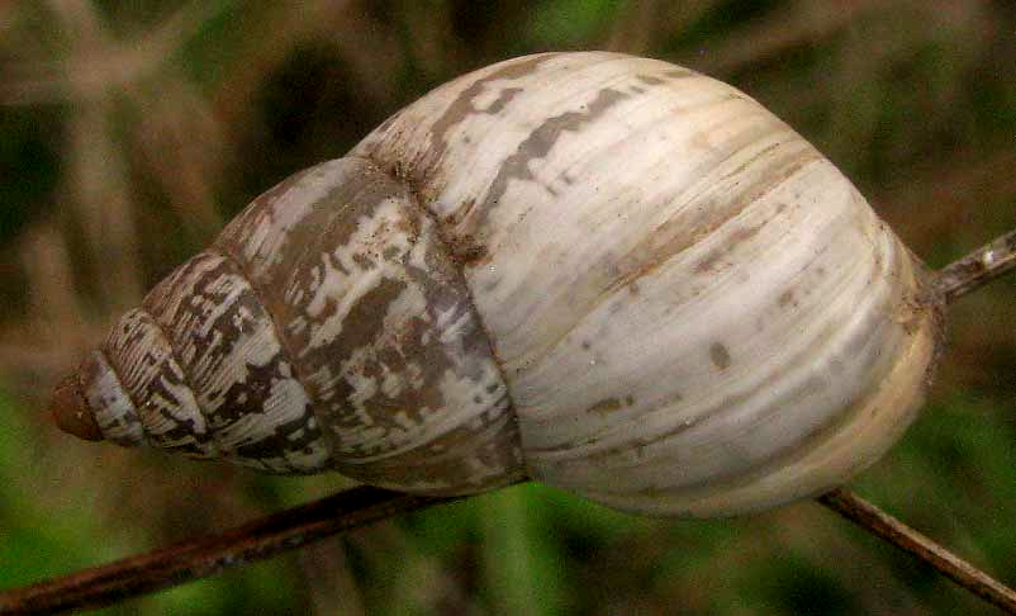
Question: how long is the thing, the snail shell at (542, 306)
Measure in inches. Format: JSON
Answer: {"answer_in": 0.9}

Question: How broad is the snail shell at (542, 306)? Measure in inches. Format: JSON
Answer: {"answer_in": 0.4}

